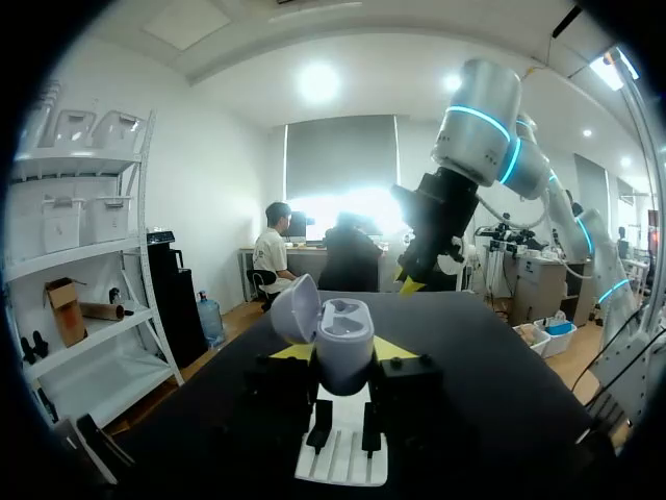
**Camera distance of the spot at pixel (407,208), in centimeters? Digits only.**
24.6

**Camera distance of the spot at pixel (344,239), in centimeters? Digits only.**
194.8

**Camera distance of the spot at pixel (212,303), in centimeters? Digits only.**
158.6

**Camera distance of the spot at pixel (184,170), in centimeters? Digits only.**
157.0

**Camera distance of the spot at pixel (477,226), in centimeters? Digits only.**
258.1

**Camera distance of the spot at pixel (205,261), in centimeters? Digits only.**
193.0

